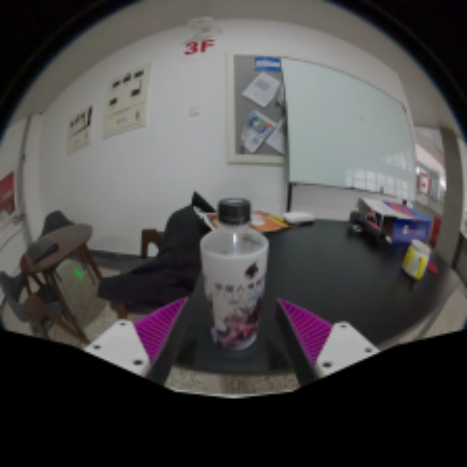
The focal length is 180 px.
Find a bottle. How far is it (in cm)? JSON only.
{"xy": [234, 257], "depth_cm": 14.8}
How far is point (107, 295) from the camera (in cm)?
55.3
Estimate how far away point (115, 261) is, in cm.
175.5
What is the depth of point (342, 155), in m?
0.869
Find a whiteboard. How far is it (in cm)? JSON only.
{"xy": [345, 132], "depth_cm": 82.2}
